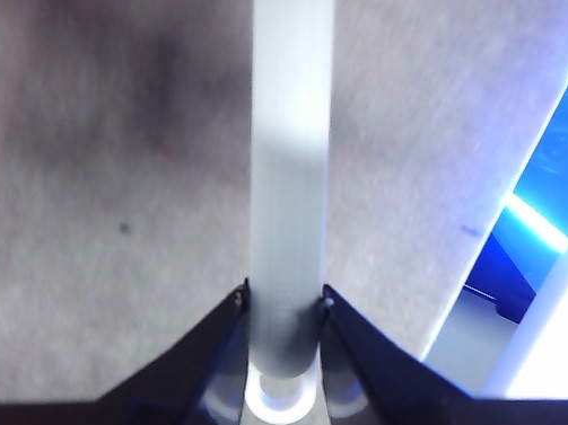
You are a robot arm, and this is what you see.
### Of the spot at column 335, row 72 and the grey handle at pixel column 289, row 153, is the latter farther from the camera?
no

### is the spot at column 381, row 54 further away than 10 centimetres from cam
yes

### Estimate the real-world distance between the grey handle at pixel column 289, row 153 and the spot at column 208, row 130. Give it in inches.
Best guess: 5.1 inches.

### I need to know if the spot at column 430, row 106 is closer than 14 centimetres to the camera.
no

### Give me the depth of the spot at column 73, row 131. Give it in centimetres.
The camera is 24.2 centimetres from the spot at column 73, row 131.

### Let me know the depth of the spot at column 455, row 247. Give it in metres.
Its depth is about 0.230 metres.

